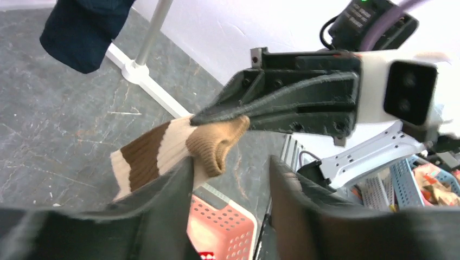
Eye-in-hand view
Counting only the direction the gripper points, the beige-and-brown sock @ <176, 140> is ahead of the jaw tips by 2.8 cm.
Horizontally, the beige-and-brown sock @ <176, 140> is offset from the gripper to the left.
